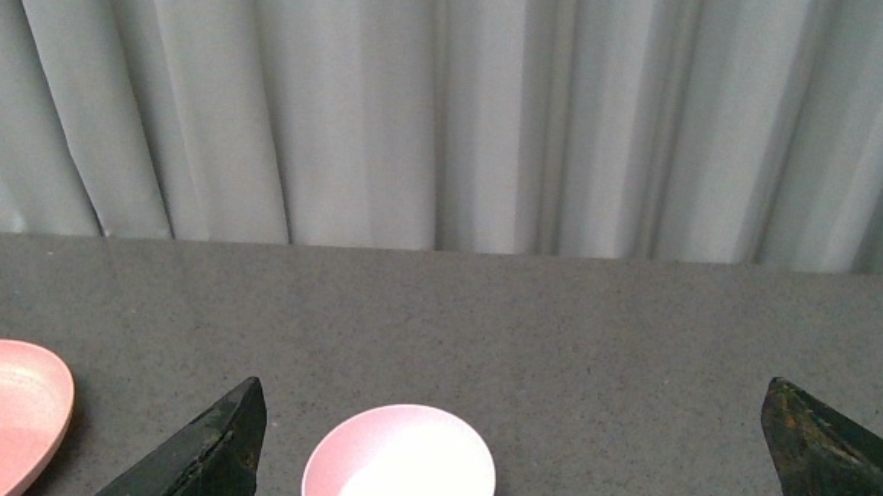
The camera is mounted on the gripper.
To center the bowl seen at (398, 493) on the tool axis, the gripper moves 4.6cm left and 28.9cm down.
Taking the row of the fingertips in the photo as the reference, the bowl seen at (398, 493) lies below it.
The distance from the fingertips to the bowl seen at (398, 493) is 36.0cm.
